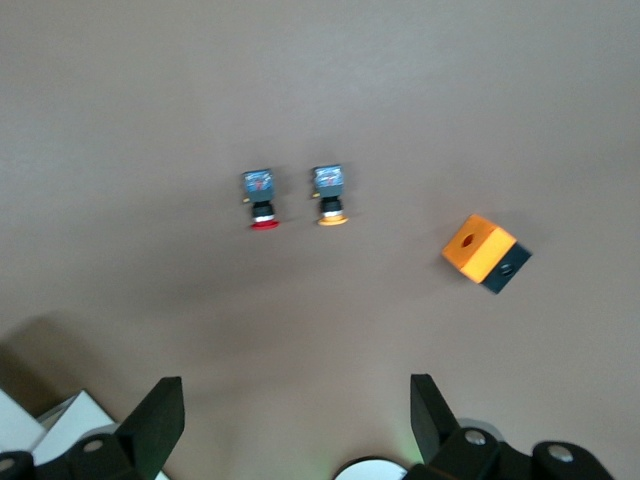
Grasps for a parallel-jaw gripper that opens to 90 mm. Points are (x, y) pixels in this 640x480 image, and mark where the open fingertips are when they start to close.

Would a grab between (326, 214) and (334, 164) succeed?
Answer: No

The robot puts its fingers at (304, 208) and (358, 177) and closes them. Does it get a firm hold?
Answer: Yes

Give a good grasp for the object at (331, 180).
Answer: [[310, 195], [349, 190]]

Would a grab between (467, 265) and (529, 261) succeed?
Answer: No

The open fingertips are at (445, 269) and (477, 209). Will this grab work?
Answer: No

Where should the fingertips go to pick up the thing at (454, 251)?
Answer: [[465, 278], [510, 232]]

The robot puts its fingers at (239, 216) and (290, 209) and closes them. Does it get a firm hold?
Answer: Yes

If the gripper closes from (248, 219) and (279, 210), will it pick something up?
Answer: Yes

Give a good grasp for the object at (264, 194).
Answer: [[239, 199], [282, 196]]

